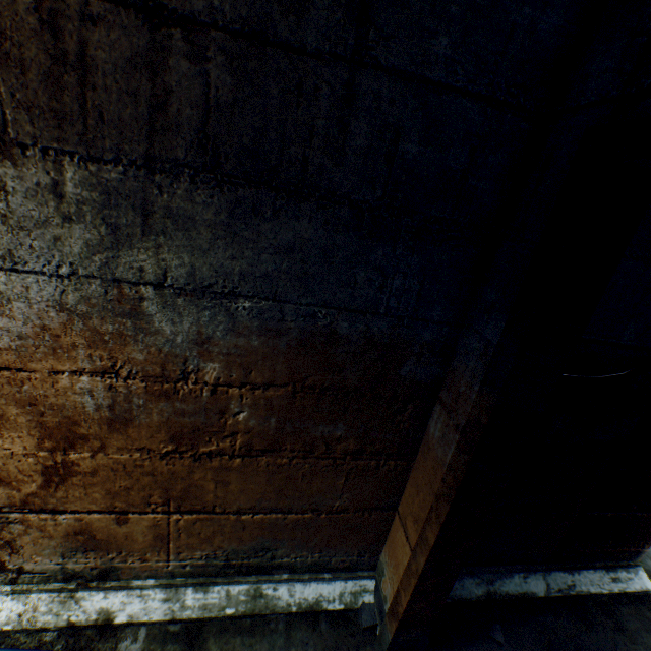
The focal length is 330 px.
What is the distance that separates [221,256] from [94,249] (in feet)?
1.15

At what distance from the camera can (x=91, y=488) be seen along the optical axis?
1267mm

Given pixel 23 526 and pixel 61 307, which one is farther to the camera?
pixel 23 526

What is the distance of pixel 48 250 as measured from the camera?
920 mm

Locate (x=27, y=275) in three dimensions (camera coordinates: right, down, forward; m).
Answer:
(-0.86, -0.15, 0.94)

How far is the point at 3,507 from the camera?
124cm

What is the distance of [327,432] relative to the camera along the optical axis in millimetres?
1315

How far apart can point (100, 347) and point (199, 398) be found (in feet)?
1.17

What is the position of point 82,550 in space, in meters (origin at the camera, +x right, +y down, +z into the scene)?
(-1.03, 0.96, 1.39)

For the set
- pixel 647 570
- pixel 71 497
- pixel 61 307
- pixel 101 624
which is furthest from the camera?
pixel 647 570

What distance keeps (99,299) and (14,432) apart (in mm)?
610

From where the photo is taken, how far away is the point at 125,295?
1.00 metres

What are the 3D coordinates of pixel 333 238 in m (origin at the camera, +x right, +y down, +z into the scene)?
(0.02, -0.27, 1.01)

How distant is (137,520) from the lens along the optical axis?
1363 mm

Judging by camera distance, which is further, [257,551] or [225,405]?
[257,551]

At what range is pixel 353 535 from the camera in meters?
1.59

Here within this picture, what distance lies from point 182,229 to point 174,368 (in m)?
0.47

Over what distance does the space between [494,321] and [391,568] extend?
1299 mm

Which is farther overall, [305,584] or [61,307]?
[305,584]

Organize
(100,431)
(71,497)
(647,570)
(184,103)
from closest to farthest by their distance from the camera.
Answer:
(184,103) → (100,431) → (71,497) → (647,570)

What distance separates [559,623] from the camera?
1808mm

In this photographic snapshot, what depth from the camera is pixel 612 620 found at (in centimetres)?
187

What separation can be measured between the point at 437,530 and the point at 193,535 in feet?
3.42
